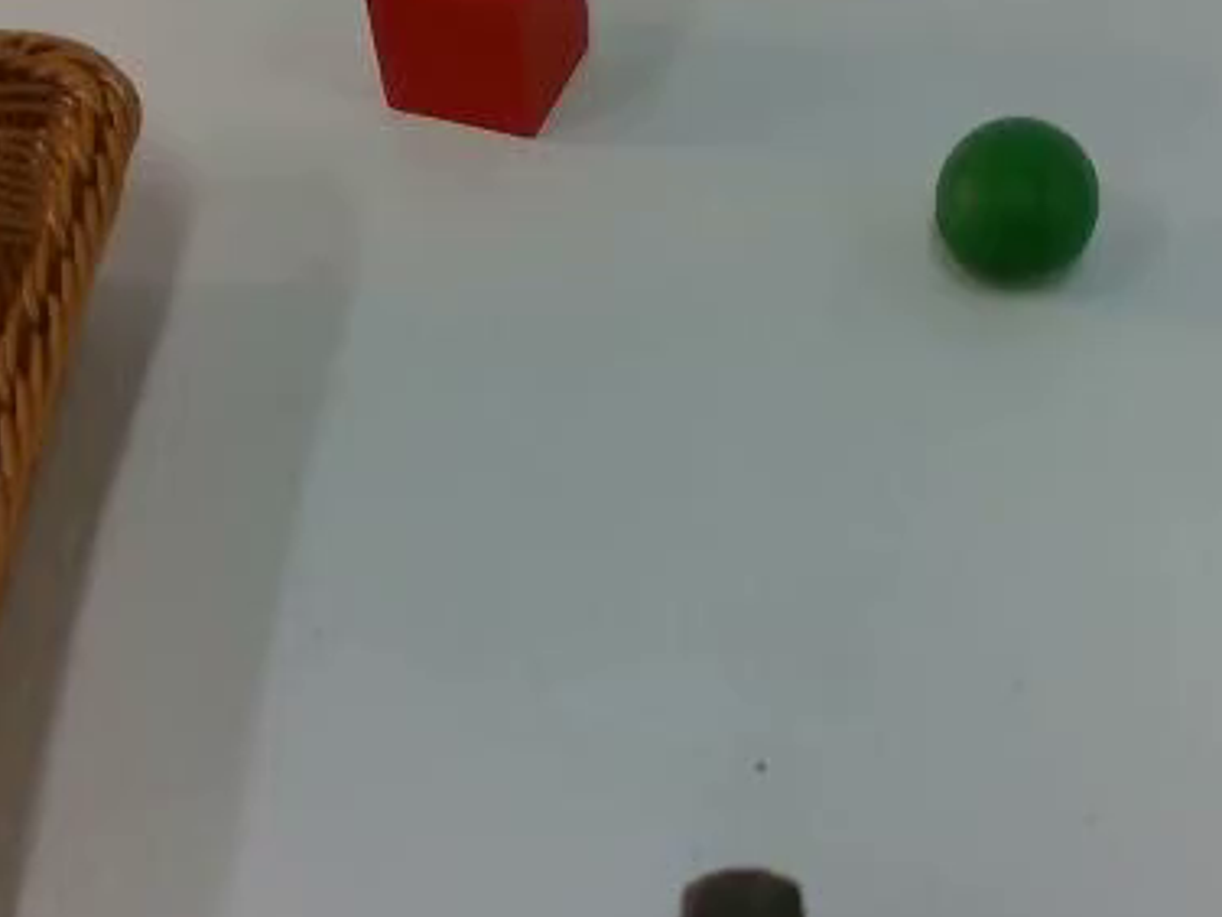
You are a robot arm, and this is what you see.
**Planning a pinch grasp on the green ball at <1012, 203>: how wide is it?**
4.3 cm.

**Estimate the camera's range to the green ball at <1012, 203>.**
51.5 cm.

